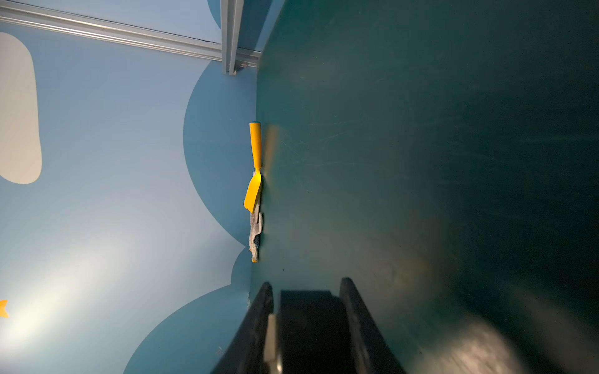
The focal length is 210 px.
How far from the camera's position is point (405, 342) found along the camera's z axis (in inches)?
4.12

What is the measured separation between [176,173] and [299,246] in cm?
51.3

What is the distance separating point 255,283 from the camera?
1.959 feet

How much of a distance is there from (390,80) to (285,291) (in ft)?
0.365

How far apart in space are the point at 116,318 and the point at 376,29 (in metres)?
0.904

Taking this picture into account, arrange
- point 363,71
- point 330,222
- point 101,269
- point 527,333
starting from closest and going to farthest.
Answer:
point 527,333
point 363,71
point 330,222
point 101,269

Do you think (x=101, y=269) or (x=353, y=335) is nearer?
(x=353, y=335)

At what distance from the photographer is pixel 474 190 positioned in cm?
7.6

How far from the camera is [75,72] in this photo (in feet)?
1.663

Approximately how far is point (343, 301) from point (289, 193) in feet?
0.703

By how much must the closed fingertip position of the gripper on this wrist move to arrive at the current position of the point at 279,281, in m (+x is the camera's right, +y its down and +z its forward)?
(-0.035, 0.117, 0.247)

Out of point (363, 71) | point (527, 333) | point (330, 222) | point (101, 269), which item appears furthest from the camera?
point (101, 269)

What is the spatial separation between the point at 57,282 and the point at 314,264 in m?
0.771

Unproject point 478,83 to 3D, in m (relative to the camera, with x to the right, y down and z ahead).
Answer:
(0.064, -0.029, 0.076)

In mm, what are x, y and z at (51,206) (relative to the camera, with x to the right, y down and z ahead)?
(-631, 85, 531)

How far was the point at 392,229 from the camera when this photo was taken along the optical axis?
0.373ft

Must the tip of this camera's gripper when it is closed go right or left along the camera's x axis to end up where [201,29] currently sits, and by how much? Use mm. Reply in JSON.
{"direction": "left", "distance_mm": 250}

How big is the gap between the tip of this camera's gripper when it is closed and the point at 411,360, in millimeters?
65

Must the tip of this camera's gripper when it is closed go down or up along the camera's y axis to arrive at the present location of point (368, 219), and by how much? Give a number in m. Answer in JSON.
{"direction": "up", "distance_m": 0.022}

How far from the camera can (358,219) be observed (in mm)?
142

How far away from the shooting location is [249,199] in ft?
1.677

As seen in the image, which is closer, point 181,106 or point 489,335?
point 489,335

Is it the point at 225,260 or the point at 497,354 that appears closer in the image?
the point at 497,354

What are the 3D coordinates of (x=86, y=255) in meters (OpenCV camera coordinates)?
(-0.583, 0.215, 0.570)

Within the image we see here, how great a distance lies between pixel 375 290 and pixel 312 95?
172 mm

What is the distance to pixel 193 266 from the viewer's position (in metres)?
0.664

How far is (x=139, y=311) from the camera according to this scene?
0.633 meters
